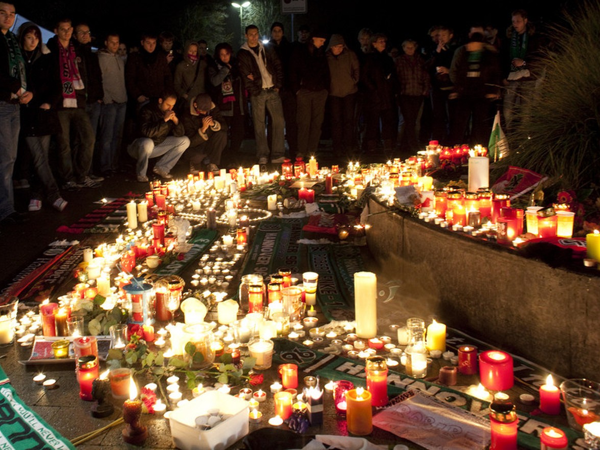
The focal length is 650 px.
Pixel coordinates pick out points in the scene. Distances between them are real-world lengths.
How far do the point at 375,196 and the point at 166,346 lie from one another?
2.52 m

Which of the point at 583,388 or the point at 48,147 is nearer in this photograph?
the point at 583,388

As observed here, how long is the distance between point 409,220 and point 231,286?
141 centimetres

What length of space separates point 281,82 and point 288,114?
2.46 ft

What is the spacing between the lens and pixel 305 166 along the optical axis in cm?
909

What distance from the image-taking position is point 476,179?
5054 millimetres

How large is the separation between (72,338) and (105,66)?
6.26m

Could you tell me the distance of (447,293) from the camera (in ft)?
13.4

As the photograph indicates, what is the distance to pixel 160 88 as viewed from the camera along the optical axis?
9.46 m

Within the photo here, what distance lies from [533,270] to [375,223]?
213 cm

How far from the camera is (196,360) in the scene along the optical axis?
3.38 m

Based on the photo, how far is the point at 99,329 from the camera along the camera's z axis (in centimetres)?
383

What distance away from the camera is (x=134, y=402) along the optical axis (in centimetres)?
280

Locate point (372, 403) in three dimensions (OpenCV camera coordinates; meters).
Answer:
(0.34, 0.84, 3.06)

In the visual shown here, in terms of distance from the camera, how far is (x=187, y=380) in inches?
128

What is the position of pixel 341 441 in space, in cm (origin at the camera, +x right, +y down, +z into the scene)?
(16, 83, 250)

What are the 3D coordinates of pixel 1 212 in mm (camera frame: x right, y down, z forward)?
(-3133, -131, 6657)

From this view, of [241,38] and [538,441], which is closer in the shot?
[538,441]

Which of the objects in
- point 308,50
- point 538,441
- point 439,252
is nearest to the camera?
point 538,441

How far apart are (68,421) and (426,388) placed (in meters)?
1.73

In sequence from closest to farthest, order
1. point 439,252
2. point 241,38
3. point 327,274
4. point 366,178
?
point 439,252
point 327,274
point 366,178
point 241,38

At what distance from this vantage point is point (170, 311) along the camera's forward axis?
416 cm

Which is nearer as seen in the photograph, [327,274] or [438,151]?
[327,274]
